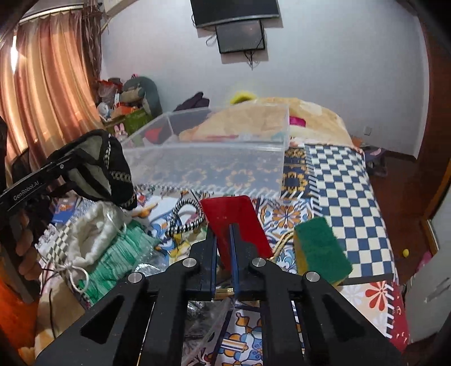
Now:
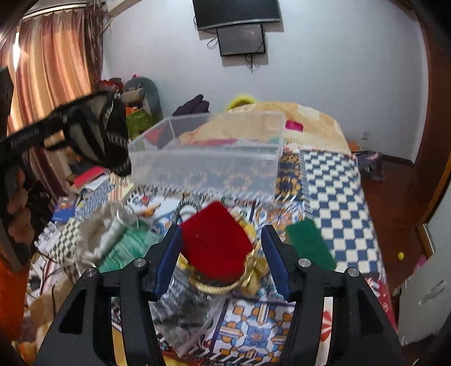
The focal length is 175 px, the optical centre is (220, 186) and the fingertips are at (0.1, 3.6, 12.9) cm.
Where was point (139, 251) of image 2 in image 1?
[133, 255]
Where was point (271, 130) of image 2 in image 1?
[273, 126]
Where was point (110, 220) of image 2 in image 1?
[103, 222]
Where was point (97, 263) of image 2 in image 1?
[88, 269]
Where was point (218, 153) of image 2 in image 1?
[220, 147]
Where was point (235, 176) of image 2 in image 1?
[237, 173]
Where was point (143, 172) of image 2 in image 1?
[140, 171]
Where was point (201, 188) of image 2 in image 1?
[201, 186]
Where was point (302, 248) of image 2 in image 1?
[313, 249]
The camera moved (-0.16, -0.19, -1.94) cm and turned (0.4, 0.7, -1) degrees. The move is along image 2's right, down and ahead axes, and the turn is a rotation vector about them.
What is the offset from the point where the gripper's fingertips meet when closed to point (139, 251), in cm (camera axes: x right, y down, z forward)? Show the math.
Match in image 1: (133, 255)
Lens distortion: too large to triangulate
Depth ≈ 16.5 cm
Right of the camera ≈ -8.7 cm
Down from the camera ≈ 7.0 cm
Offset = (right, down, depth) - fingertips = (-8.7, 7.0, 16.5) - (0.1, 3.6, 12.9) = (-8.8, 3.4, 3.6) cm
Would the fingertips close on that exact spot? no
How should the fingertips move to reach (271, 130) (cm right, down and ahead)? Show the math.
Match in image 1: (273, 126)
Lens distortion: small
Without the rotation = (273, 126) rotated by (-0.4, -0.7, 1) degrees = (272, 128)
Parallax in y = 128 - 130 = -2 px, too small to triangulate
Depth ≈ 30.5 cm
Right of the camera ≈ 9.5 cm
Down from the camera ≈ -10.5 cm
Offset = (right, down, depth) - fingertips = (9.5, -10.5, 30.5) - (0.1, 3.6, 12.9) = (9.4, -14.1, 17.6) cm
Would the fingertips close on that exact spot? no
